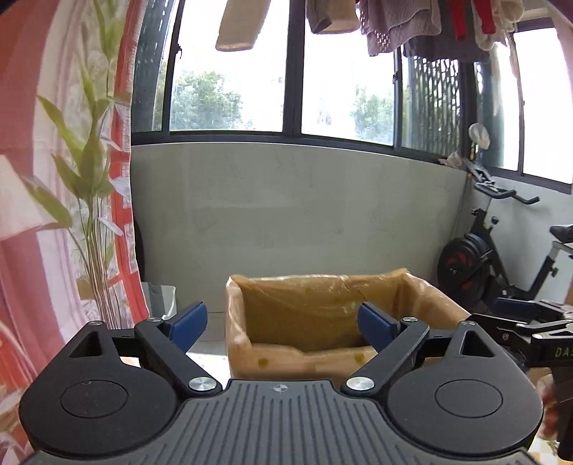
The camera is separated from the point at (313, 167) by 139.4 cm.
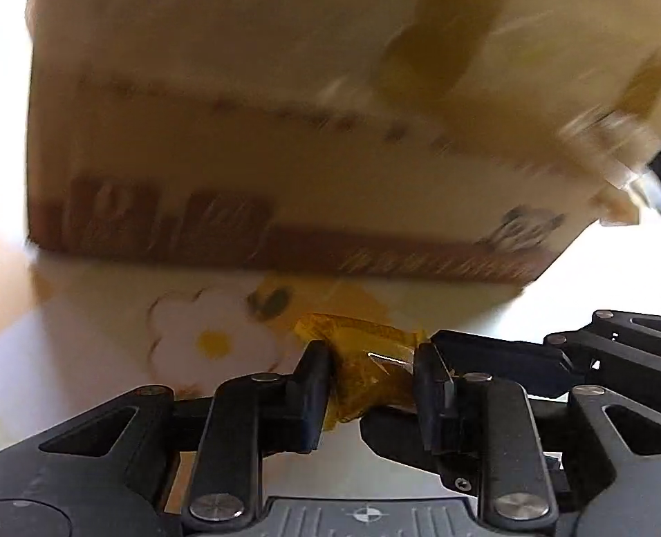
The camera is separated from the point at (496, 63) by 15.3 cm.
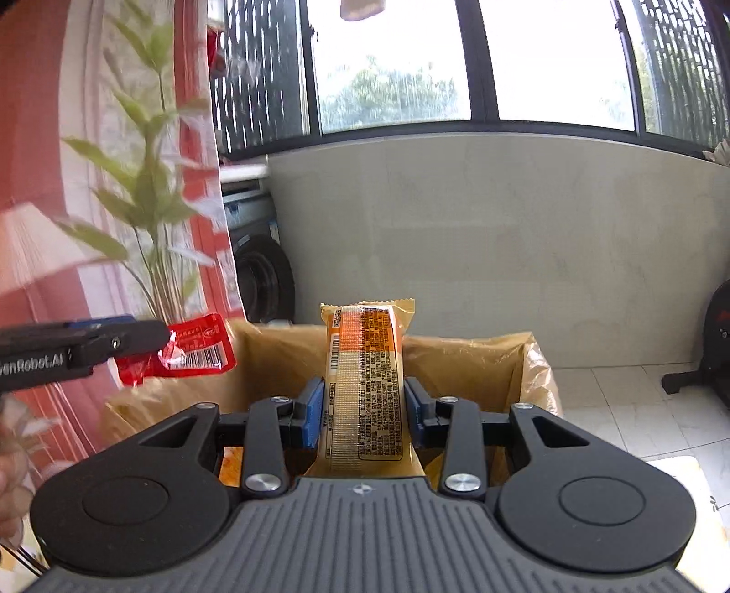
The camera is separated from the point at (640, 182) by 92.3 cm.
